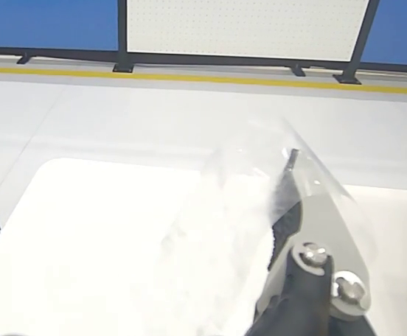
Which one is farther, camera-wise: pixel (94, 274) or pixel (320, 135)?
pixel (320, 135)

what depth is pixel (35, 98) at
1.89 metres

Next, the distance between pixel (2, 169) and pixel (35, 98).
0.69 metres

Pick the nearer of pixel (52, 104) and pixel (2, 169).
pixel (2, 169)

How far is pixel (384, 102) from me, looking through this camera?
2.31 metres

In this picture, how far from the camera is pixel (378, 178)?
1.67 metres

